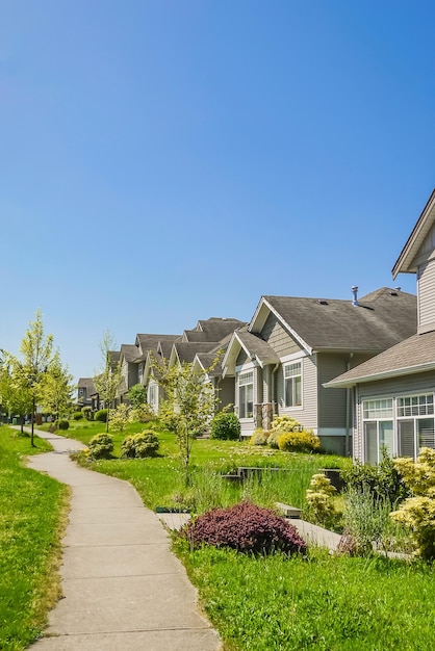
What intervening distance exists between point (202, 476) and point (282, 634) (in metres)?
8.04

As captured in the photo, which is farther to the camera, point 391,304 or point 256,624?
point 391,304

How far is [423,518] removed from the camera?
8.12m

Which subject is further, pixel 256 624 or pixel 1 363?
pixel 1 363

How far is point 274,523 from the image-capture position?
8555 mm

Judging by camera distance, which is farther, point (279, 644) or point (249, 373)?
point (249, 373)

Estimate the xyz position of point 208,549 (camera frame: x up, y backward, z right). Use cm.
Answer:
(-285, -826, -11)

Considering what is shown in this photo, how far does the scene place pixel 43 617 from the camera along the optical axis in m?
5.91

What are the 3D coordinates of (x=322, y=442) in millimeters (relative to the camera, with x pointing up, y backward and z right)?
(-4418, -24516, 3947)

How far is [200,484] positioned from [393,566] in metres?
5.35

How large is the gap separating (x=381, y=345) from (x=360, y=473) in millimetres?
12676

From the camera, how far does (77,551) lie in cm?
877

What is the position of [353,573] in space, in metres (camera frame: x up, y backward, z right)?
(-2.80, -7.33, 1.53)

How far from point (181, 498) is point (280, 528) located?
15.0ft

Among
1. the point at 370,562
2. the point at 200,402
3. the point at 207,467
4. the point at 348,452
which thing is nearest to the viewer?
the point at 370,562

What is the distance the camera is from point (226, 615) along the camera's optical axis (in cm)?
587

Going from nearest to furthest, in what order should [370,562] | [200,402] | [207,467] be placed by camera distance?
[370,562] → [207,467] → [200,402]

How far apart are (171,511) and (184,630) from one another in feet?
20.8

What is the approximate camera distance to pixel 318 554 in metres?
8.26

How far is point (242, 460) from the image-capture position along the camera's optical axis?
67.5 feet

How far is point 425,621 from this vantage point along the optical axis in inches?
228

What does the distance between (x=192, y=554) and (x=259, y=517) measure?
1084 millimetres

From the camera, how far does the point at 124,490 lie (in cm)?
1527
